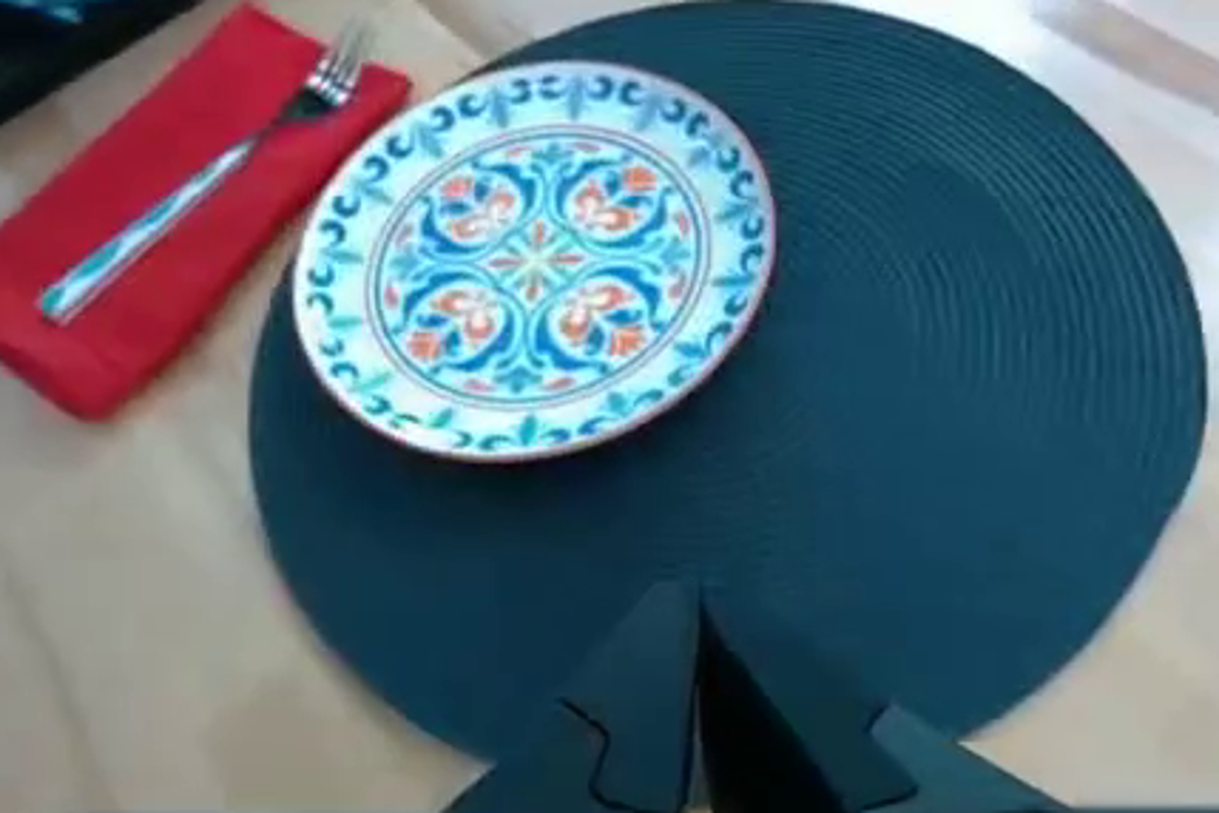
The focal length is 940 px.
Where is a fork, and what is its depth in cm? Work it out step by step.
Location: (328, 92)
Opposite edges: (52, 320), (364, 51)
Apparent span = sqrt((364 - 52)**2 + (320 - 51)**2) = 412 px
True span ~ 20.2 cm
Depth = focal length * true span / apparent span = 940 * 20.2 / 412 = 46.1 cm
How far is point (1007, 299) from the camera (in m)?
0.366
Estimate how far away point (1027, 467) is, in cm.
33.5
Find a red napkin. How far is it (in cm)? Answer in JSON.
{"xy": [86, 356], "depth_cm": 40.6}
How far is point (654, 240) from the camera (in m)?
0.387
